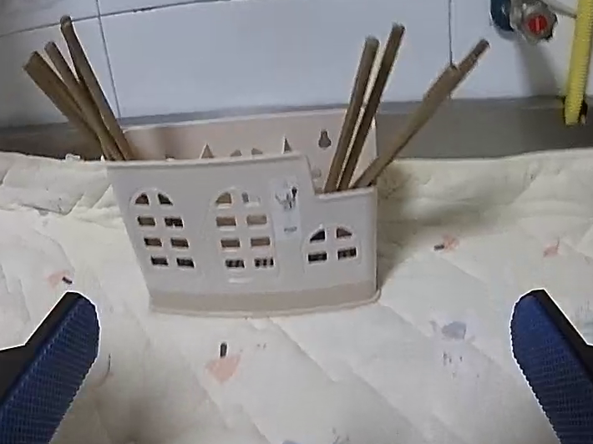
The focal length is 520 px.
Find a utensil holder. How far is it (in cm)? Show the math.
Location: (230, 219)
Endpoints: (126, 227), (376, 205)
Apparent span = √((376 - 126)² + (227 - 205)²) = 251 px
Real span ≈ 18.7 cm
Distance from the camera = focal length × real span / apparent span = 520 × 18.7 / 251 = 38.7 cm
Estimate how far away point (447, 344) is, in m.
0.35
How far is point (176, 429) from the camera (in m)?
0.30
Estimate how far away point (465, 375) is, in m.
0.32
